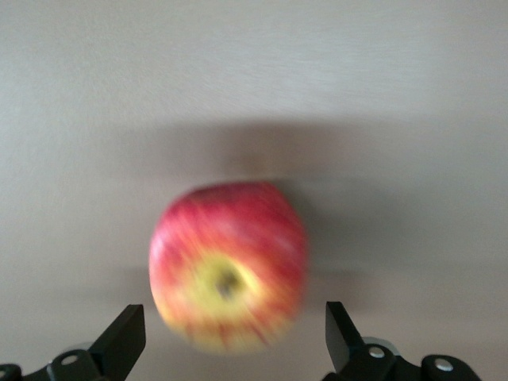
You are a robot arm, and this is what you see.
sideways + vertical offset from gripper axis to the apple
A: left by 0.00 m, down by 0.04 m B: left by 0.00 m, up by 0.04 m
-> B
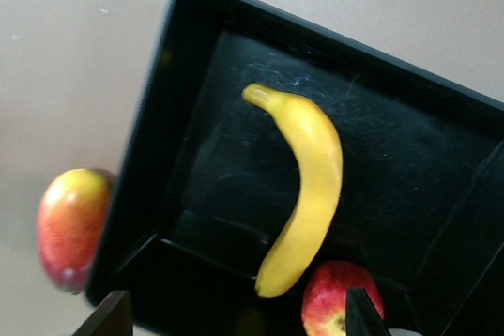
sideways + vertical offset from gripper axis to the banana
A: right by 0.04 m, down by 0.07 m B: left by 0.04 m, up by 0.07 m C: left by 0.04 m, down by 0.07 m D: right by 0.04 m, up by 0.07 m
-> D
